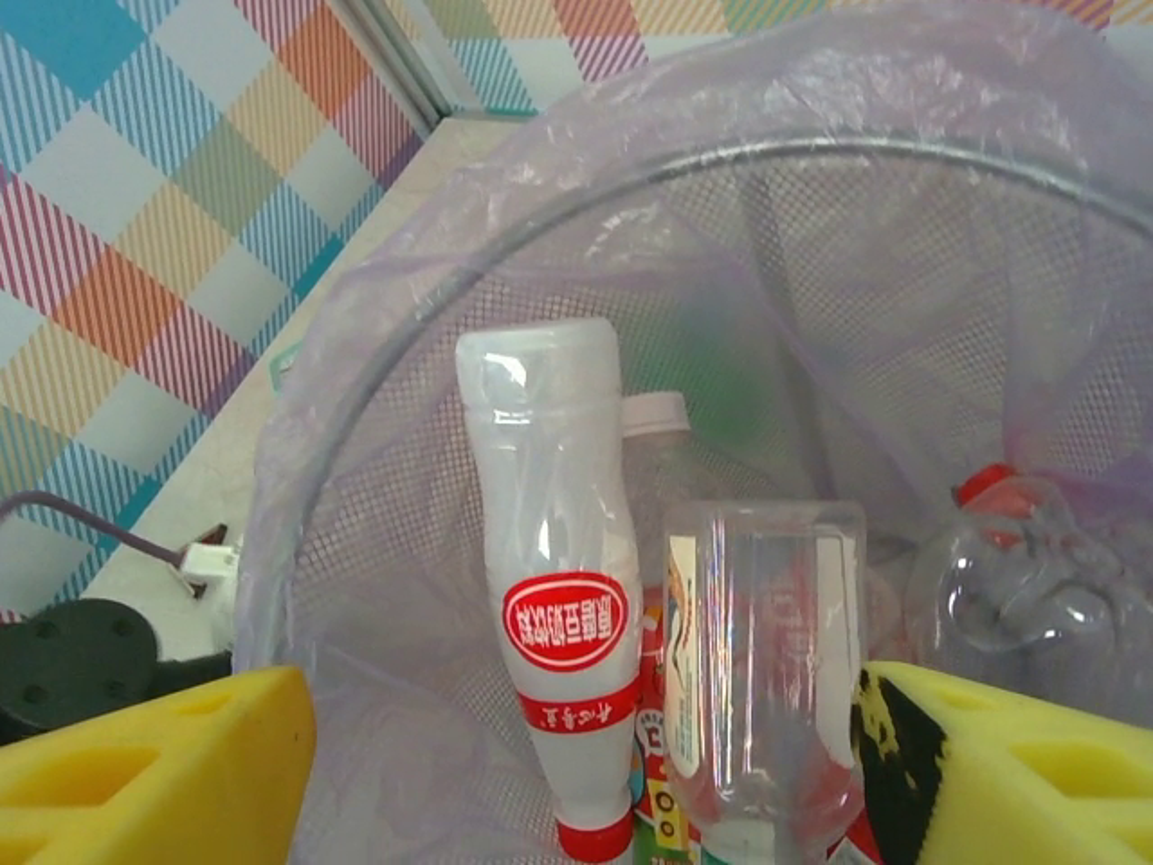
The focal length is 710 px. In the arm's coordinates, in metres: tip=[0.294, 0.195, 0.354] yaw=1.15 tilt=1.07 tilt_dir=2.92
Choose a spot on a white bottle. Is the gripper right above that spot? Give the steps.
White bottle: pixel (543, 382)
Where the gripper would land: (766, 812)
Error right in the picture ≈ -0.039 m
Error up in the picture ≈ 0.117 m
Picture right, in the arm's axes = (cos(yaw), sin(yaw)) = (cos(1.15), sin(1.15)) = (0.408, 0.913)
Picture up, in the arm's axes = (-sin(yaw), cos(yaw)) = (-0.913, 0.408)
Move = error right * picture right + error up * picture up = -0.039 * (0.408, 0.913) + 0.117 * (-0.913, 0.408) = (-0.123, 0.012) m
Goal = tip + move = (0.294, 0.195) + (-0.123, 0.012) = (0.171, 0.207) m
Length of the move = sqrt((-0.123)^2 + 0.012^2) = 0.124 m
Lined up (within 0.02 m)? 0.124 >= 0.02, so no
